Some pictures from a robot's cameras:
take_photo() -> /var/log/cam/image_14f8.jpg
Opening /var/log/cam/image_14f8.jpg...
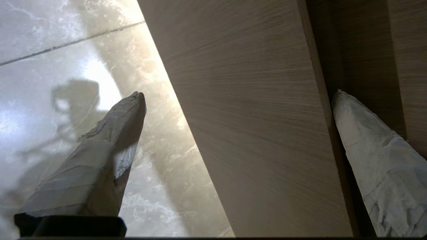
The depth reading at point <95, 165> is 0.075 m.
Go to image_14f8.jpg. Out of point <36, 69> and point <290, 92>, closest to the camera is point <290, 92>.
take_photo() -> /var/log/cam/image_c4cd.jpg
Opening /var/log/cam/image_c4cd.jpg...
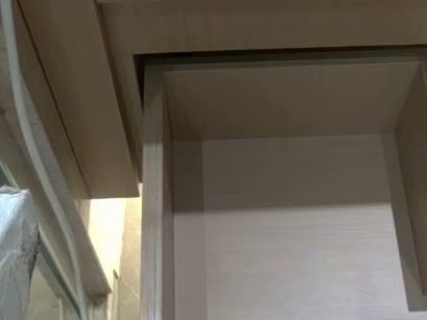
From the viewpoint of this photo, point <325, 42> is 0.616 m away.
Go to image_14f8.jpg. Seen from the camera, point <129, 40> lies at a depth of 0.516 m.
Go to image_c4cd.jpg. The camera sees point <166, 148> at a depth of 0.666 m.
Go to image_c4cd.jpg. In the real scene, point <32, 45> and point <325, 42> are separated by 0.253 m, point to point.
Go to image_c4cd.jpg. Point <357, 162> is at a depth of 0.758 m.
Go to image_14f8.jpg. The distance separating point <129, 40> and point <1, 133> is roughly 0.291 m.
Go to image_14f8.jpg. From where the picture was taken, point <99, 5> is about 0.485 m away.
